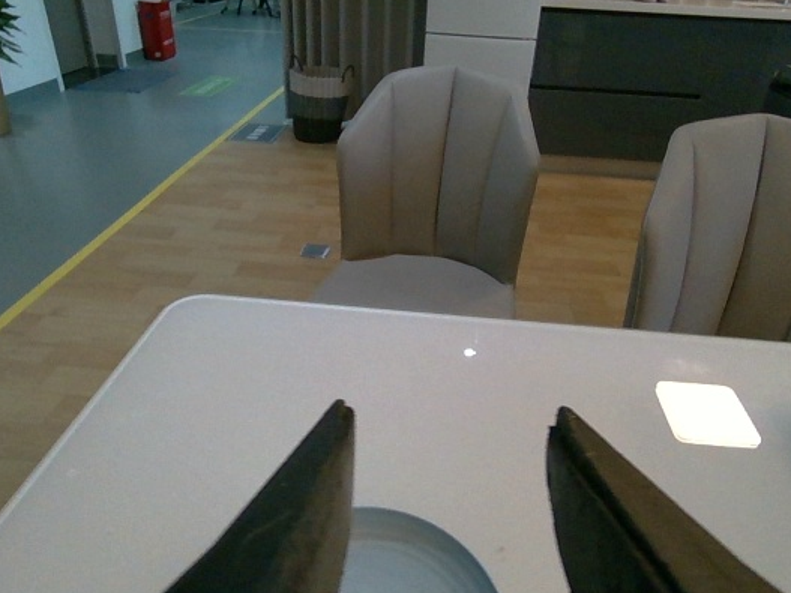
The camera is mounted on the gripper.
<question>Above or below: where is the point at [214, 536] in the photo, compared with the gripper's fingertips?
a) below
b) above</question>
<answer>a) below</answer>
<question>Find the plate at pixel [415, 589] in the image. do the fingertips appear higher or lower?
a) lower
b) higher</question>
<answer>b) higher</answer>
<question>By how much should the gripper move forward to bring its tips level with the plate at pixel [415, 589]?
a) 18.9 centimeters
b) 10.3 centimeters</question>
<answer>a) 18.9 centimeters</answer>
